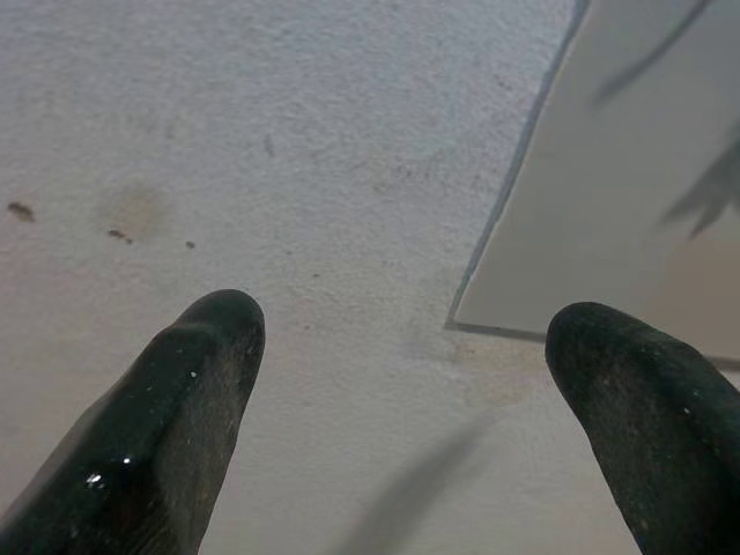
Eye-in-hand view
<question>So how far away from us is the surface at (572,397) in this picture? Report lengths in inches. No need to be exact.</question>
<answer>It's about 4in away.</answer>
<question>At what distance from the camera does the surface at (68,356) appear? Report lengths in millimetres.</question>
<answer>About 193mm.</answer>
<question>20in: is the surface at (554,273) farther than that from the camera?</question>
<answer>No.</answer>
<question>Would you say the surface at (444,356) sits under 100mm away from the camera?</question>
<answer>No.</answer>
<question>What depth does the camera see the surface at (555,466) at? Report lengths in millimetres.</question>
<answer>The depth is 277mm.</answer>
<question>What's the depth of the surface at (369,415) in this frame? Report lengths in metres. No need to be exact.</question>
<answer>Roughly 0.23m from the viewpoint.</answer>
